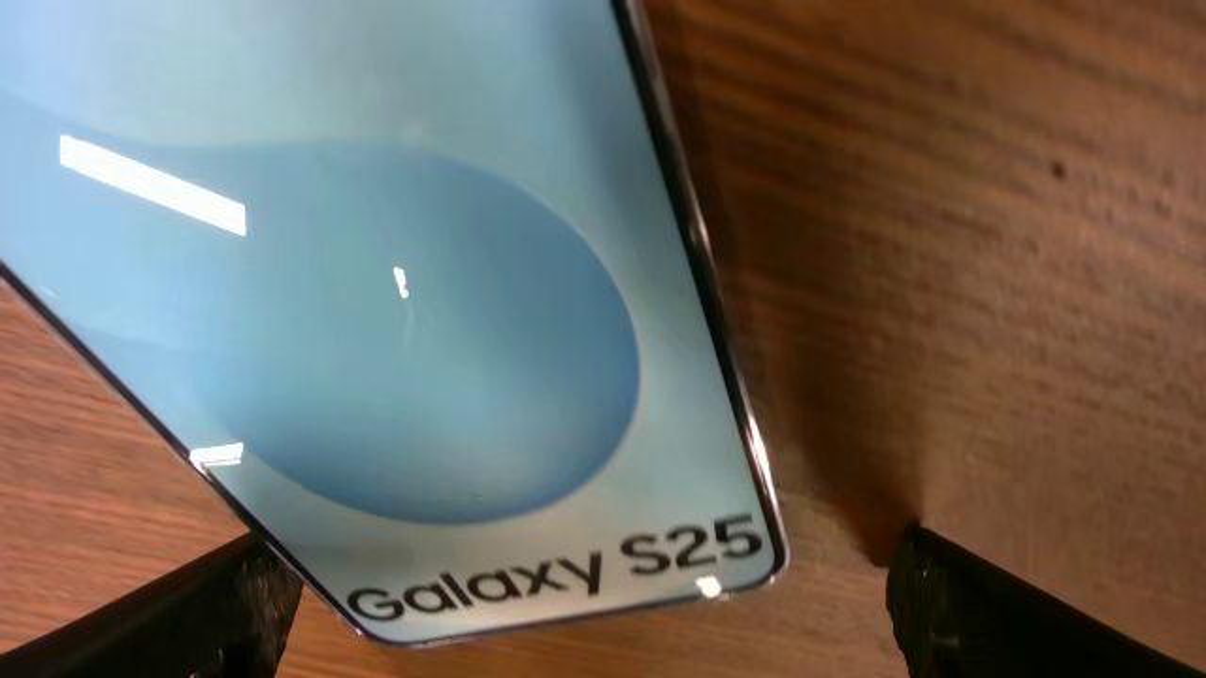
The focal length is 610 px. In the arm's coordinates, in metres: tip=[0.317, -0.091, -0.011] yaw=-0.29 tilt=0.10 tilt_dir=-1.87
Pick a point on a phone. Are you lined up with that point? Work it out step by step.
Phone: pixel (353, 242)
Going straight down, the gripper lands at: (598, 556)
Gap right in the image ≈ -0.026 m
Gap up in the image ≈ 0.053 m
Image right, in the arm's axes = (cos(yaw), sin(yaw)) = (cos(-0.29), sin(-0.29)) = (0.958, -0.286)
Image up, in the arm's axes = (-sin(yaw), cos(yaw)) = (0.286, 0.958)
Move = gap right × image right + gap up × image up = -0.026 × (0.958, -0.286) + 0.053 × (0.286, 0.958) = (-0.010, 0.058) m
Target = tip + move = (0.317, -0.091) + (-0.010, 0.058) = (0.307, -0.033) m
Length of the move = √((-0.010)² + 0.058²) = 0.059 m
Lined up (within 0.02 m)? 0.059 ≥ 0.02, so no
